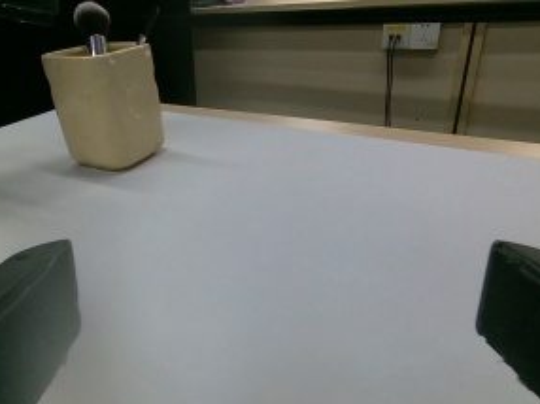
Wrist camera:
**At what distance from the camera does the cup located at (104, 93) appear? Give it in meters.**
approx. 0.363 meters

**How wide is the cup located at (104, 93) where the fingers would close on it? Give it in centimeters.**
approx. 9.7 centimeters

